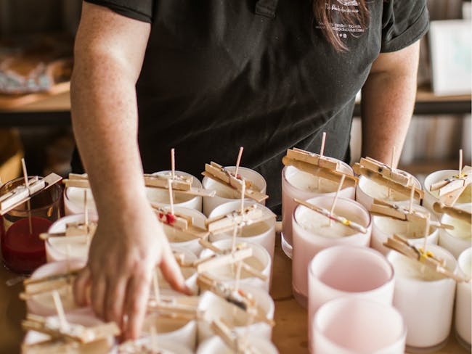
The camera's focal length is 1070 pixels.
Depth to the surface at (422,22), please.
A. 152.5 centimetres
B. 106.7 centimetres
A.
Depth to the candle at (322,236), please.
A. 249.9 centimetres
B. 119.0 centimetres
B.
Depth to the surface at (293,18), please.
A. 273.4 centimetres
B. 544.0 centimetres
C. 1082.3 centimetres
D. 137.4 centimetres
D.
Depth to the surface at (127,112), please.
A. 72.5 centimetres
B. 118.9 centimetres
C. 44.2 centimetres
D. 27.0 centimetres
B.
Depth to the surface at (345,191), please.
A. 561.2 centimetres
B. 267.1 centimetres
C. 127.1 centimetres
C.
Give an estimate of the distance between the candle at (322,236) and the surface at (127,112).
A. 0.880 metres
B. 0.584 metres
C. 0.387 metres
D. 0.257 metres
D.
